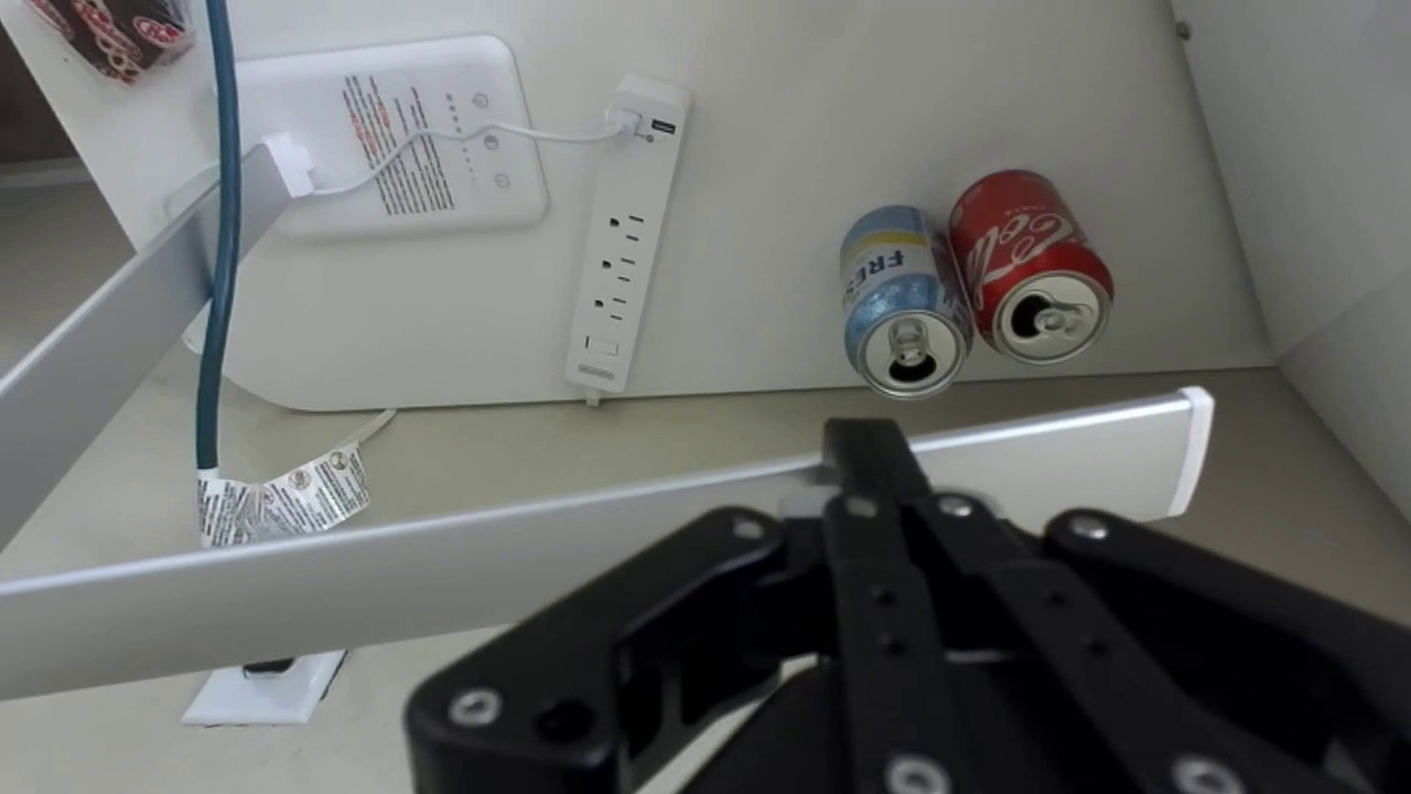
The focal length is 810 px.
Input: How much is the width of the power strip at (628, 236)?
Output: About 4.4 centimetres
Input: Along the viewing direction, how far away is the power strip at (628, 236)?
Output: About 49.1 centimetres
